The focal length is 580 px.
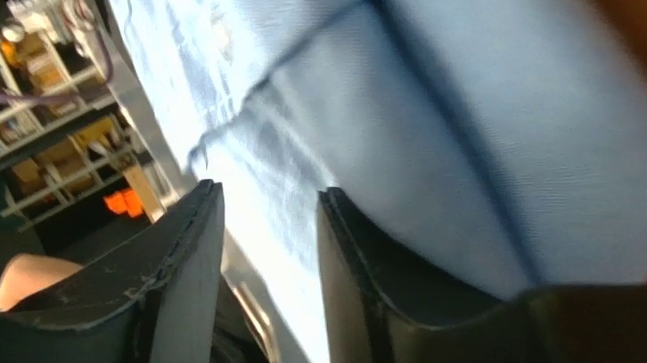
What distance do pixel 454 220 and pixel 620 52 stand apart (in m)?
0.043

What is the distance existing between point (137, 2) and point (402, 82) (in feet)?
0.438

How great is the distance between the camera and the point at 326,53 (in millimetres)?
109

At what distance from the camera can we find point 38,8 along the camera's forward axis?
1.673 ft

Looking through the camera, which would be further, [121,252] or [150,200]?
[150,200]

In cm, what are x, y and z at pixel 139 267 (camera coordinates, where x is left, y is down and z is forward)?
(2.9, 1.3, 8.8)

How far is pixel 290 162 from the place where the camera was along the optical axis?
0.147 meters

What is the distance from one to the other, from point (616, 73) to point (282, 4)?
61mm

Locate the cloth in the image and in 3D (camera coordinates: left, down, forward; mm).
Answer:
[456, 52], at (-22, -22, 98)

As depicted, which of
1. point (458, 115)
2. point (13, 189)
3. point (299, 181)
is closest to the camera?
point (458, 115)

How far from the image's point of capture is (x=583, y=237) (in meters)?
0.094

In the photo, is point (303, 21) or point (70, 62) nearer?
point (303, 21)

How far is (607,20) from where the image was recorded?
2.83 inches

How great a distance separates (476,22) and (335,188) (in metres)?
0.052

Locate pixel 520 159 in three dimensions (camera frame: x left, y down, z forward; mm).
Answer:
(-32, -4, 98)

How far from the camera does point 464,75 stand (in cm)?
9.9

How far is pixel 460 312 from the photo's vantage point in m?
0.072

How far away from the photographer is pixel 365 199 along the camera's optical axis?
0.117 m
